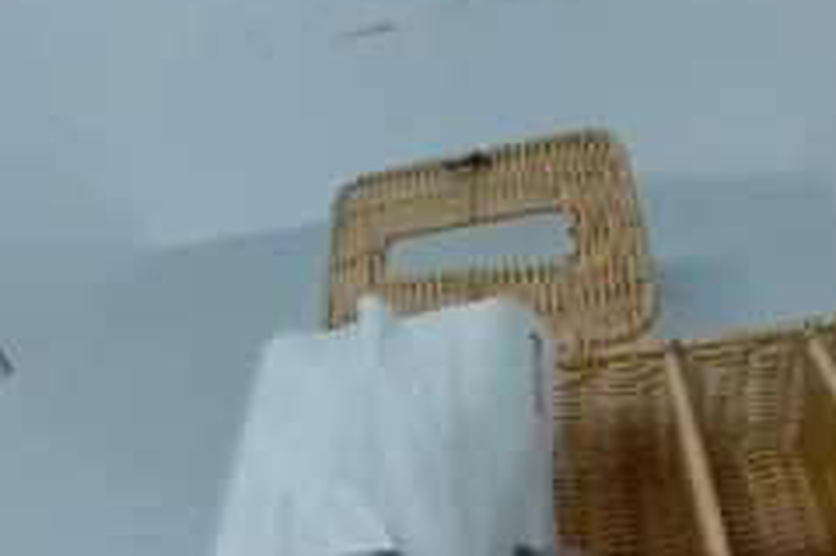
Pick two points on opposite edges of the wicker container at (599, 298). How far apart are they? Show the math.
Physical span ≈ 17.5 cm
Edge pixels: (328, 292), (640, 230)
Span in the image = √((640 − 328)² + (292 − 230)²) = 318 px
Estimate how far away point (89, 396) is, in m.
0.522
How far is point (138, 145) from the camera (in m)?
0.760
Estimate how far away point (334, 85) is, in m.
0.631
